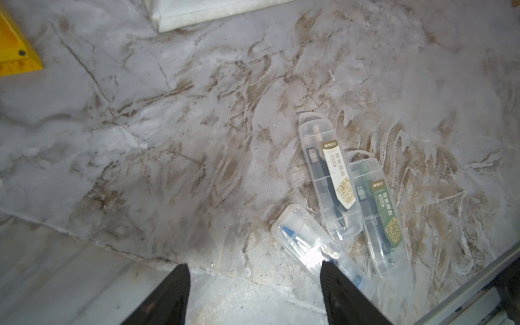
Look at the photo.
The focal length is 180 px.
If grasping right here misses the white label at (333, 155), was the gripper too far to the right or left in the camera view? Left.
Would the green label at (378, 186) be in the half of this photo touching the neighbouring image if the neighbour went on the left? No.
